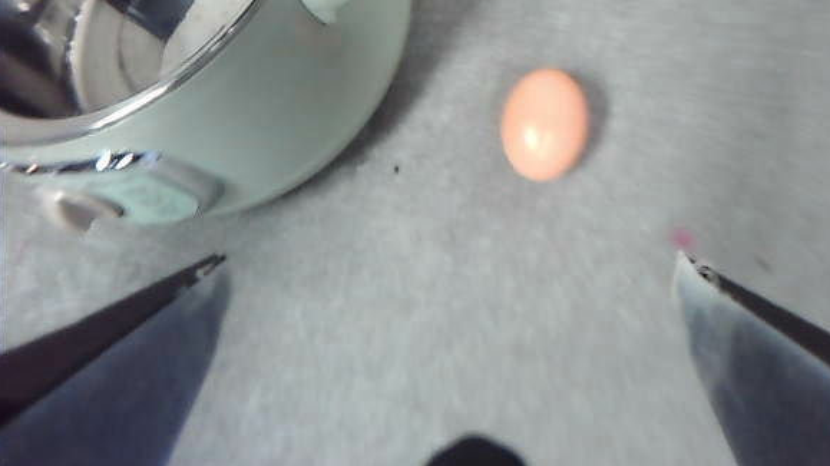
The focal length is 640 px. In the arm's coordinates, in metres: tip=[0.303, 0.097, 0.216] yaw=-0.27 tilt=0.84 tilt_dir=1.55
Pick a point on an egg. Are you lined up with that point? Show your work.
Egg: pixel (544, 122)
Going straight down, the gripper lands at: (571, 371)
Gap right in the image ≈ -0.003 m
Gap up in the image ≈ 0.112 m
Image right, in the arm's axes = (cos(yaw), sin(yaw)) = (cos(-0.27), sin(-0.27)) = (0.964, -0.267)
Image up, in the arm's axes = (-sin(yaw), cos(yaw)) = (0.267, 0.964)
Move = gap right × image right + gap up × image up = -0.003 × (0.964, -0.267) + 0.112 × (0.267, 0.964) = (0.027, 0.109) m
Target = tip + move = (0.303, 0.097) + (0.027, 0.109) = (0.330, 0.206) m
Distance to move = √(0.027² + 0.109²) = 0.112 m
Lined up (within 0.02 m)? 0.112 ≥ 0.02, so no
